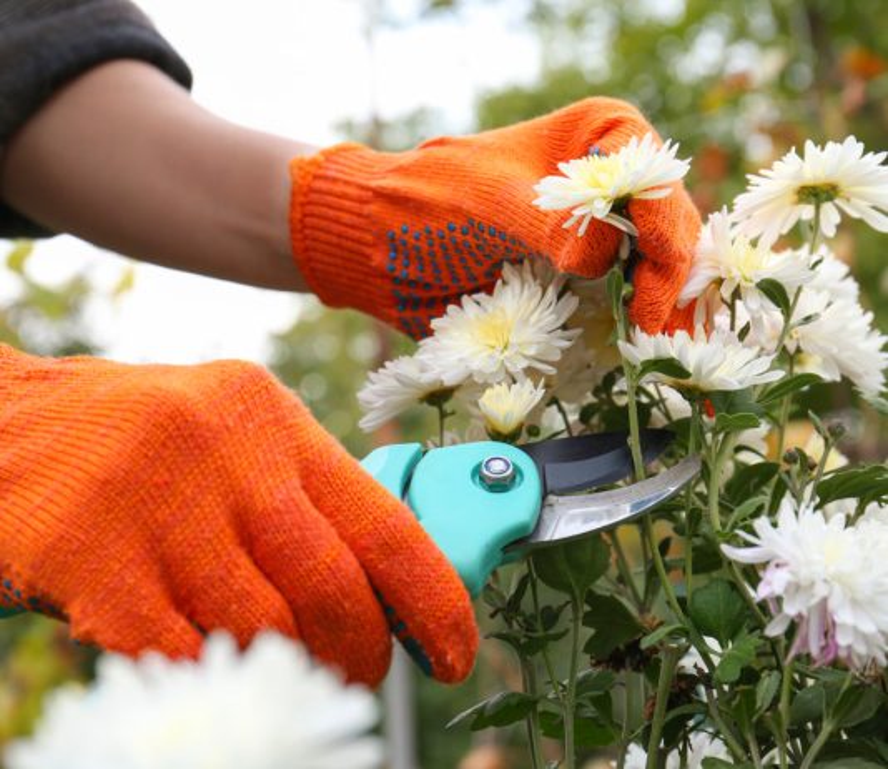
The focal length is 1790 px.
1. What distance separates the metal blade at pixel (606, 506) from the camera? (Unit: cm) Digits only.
63.0
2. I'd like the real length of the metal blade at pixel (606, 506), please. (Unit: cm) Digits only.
7.3
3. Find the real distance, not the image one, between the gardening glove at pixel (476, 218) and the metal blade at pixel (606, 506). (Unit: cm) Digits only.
17.7
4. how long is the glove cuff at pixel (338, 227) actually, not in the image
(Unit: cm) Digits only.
7.5
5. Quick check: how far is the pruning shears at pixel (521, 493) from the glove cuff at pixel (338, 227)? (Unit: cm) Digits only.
24.9
